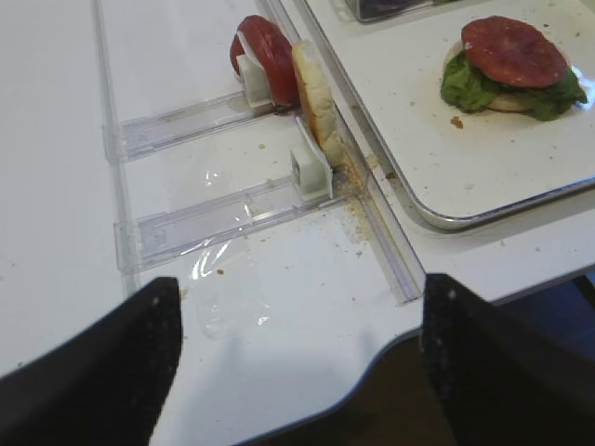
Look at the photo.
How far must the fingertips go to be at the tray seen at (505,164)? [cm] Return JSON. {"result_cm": 26}
